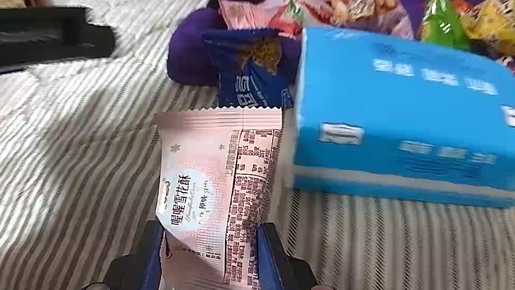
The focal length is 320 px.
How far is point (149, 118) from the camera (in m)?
0.226
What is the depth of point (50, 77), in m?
0.284
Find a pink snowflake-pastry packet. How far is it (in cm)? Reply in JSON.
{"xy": [219, 155], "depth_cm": 11.2}
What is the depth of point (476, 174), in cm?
12.5
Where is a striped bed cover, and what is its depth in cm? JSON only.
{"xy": [59, 148], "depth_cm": 21.8}
